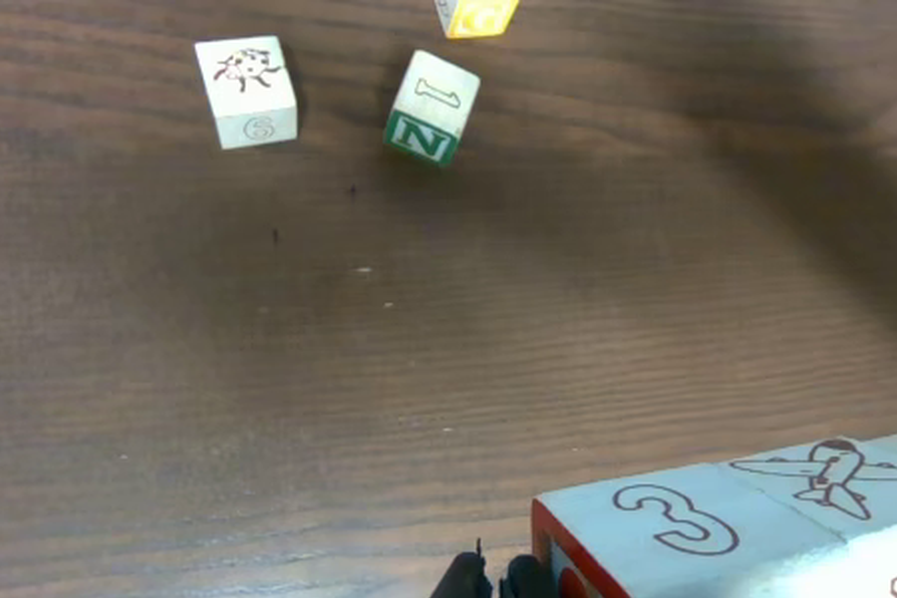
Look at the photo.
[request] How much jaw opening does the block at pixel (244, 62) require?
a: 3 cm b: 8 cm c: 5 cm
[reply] a: 3 cm
